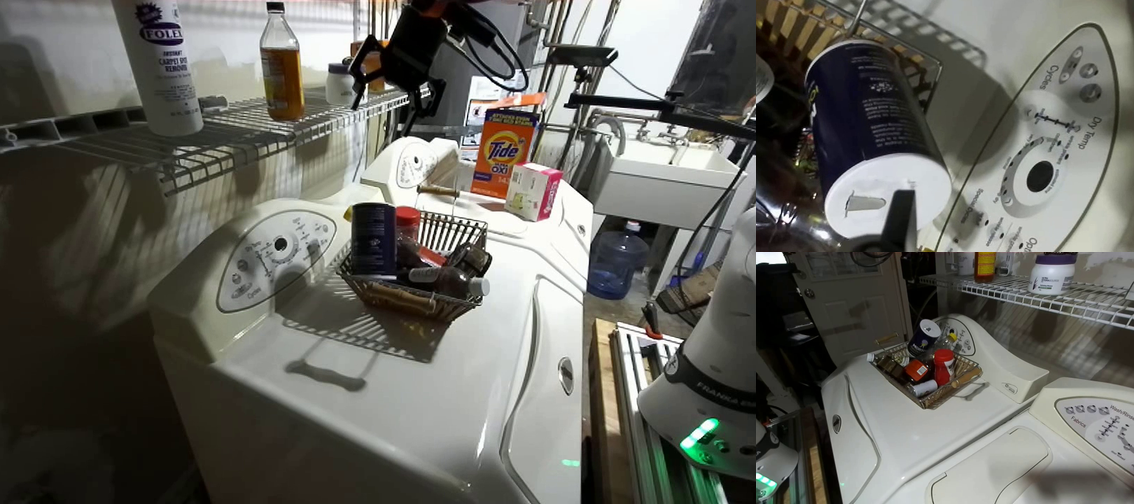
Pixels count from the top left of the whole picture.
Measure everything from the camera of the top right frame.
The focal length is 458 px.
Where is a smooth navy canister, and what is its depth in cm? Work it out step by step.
Pixel: (874, 127)
Opposite edges: (814, 144), (928, 127)
Size in the image = √((928 − 814)² + (144 − 127)²) = 115 px
Actual size ≈ 8.0 cm
Distance from the camera = focal length × actual size / size in the image = 458 × 8.0 / 115 = 31.9 cm
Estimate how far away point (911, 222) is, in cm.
13.6
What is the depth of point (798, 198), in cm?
36.5
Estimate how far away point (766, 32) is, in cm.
37.2
